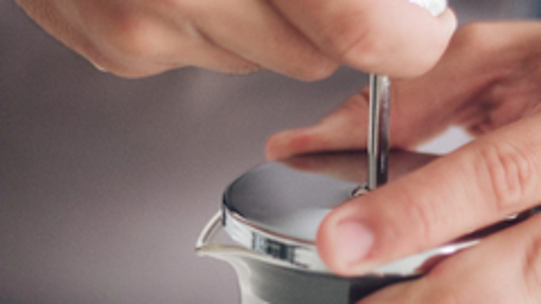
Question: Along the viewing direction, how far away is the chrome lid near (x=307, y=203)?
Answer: 421 mm.

